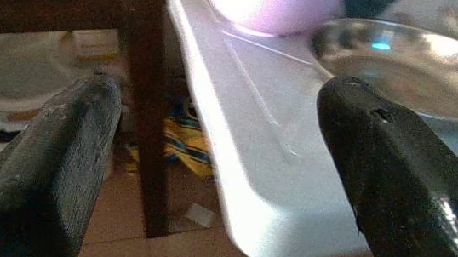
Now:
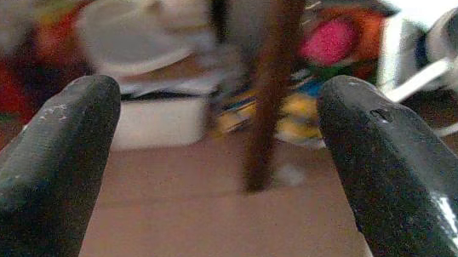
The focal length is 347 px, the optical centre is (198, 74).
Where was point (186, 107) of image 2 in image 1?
hidden
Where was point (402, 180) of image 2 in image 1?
on the gripper
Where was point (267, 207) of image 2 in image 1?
[163, 252]
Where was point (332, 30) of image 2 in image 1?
hidden
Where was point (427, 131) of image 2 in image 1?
on the gripper
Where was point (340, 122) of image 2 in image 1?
on the gripper
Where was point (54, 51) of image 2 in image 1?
out of view
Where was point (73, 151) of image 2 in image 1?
on the gripper
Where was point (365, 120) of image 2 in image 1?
on the gripper
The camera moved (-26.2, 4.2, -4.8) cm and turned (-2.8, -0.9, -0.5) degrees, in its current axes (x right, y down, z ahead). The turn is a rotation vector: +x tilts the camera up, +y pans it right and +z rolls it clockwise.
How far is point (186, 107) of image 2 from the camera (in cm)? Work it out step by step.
In image 1: hidden, so can't triangulate
Estimated depth ≈ 97.5 cm
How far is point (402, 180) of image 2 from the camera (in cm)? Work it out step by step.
In image 1: it moves with the camera, so can't triangulate
Estimated depth ≈ 6.2 cm
